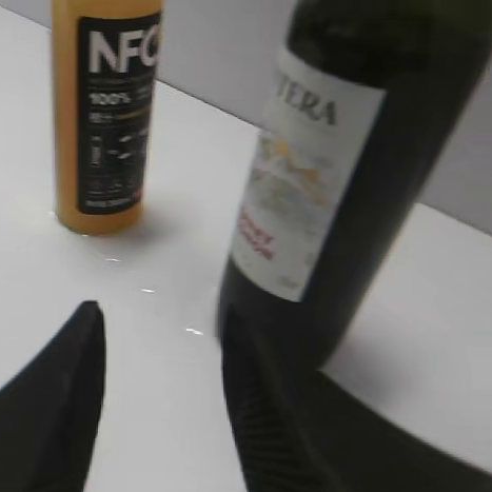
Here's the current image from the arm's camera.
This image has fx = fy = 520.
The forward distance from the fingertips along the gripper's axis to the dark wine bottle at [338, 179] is 5 cm.
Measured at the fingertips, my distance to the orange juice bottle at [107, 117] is 15 cm.
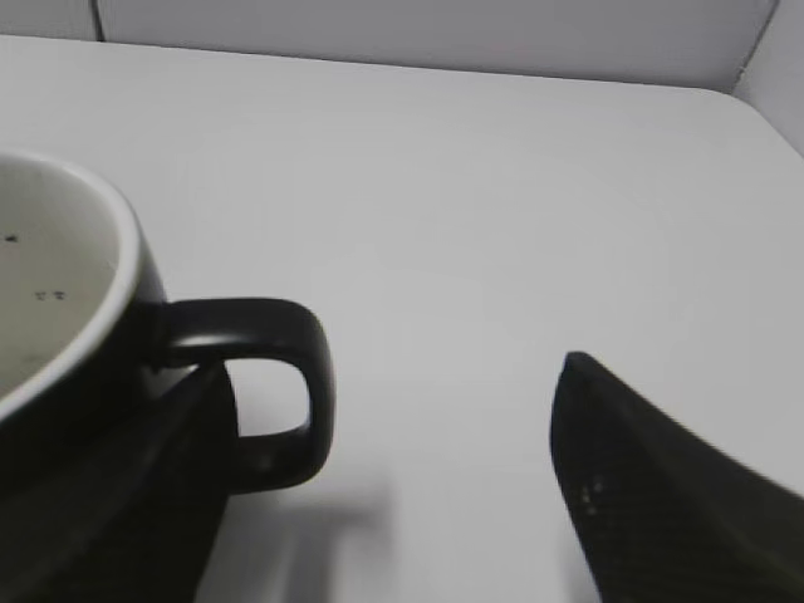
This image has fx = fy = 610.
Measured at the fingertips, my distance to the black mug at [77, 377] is 6 cm.
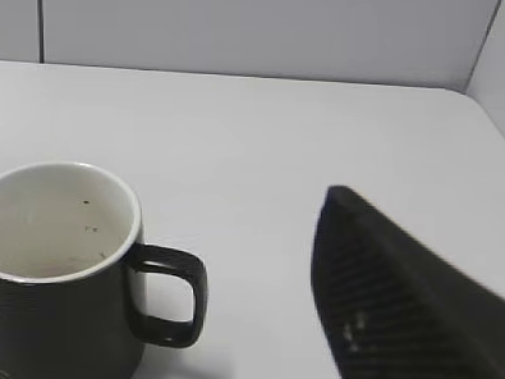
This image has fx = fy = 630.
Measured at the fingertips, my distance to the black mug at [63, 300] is 14 cm.
